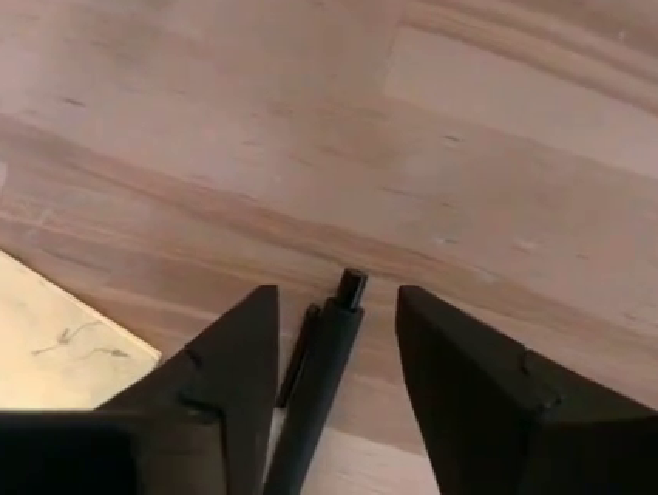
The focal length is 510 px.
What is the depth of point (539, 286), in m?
0.125
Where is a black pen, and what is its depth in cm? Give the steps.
Position in the image: (312, 372)
Opposite edges: (295, 377), (337, 389)
Apparent span = sqrt((337 - 295)**2 + (389 - 377)**2) = 44 px
Physical span ~ 1.1 cm
Distance = focal length * physical span / apparent span = 510 * 1.1 / 44 = 12.8 cm
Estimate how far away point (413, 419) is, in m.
0.134
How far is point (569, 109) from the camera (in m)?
0.119
